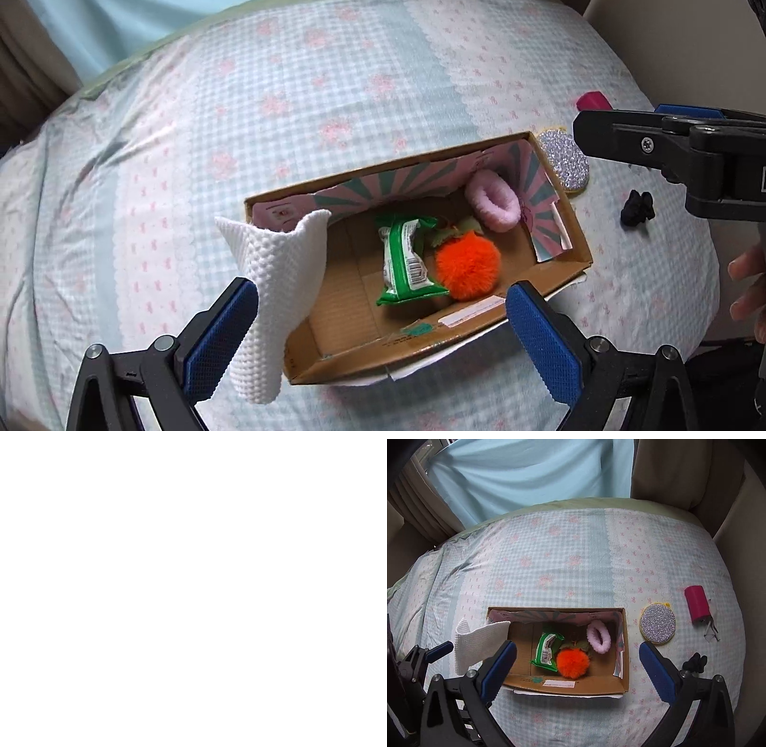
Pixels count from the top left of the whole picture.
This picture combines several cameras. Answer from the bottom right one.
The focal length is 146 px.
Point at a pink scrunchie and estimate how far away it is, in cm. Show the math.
Pixel: (598, 636)
Opposite edges: (588, 642), (608, 632)
Span in pixels = sqrt((608 - 588)^2 + (642 - 632)^2) = 22 px
Actual span: about 4.9 cm
Distance = focal length * actual span / span in pixels = 146 * 4.9 / 22 = 32.5 cm
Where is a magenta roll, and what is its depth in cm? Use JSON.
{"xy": [696, 604], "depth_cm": 30.4}
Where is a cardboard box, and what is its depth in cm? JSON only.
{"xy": [625, 652], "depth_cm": 25.0}
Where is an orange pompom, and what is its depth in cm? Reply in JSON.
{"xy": [573, 663], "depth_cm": 28.8}
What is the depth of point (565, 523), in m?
0.499
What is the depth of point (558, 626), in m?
0.372
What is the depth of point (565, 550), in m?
0.460
